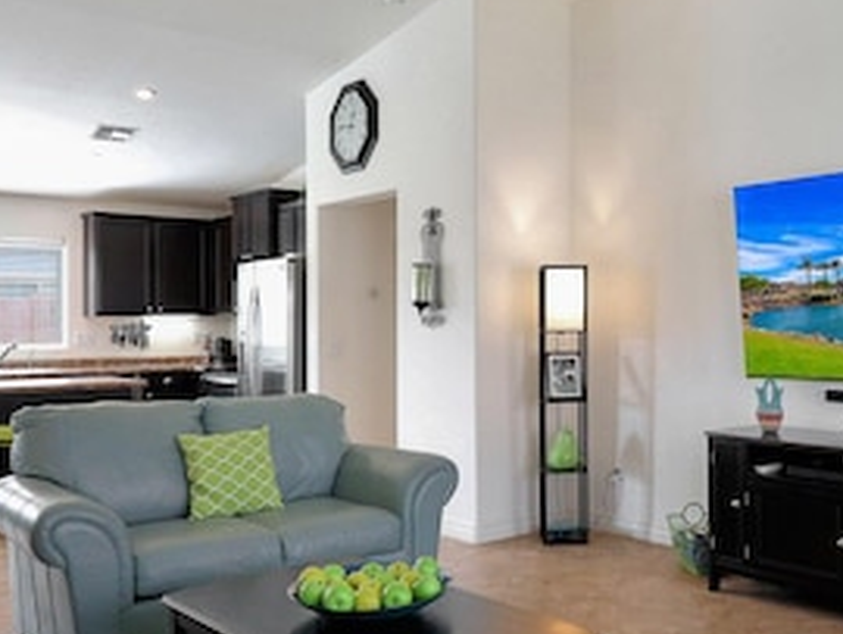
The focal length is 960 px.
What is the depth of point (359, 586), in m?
2.268
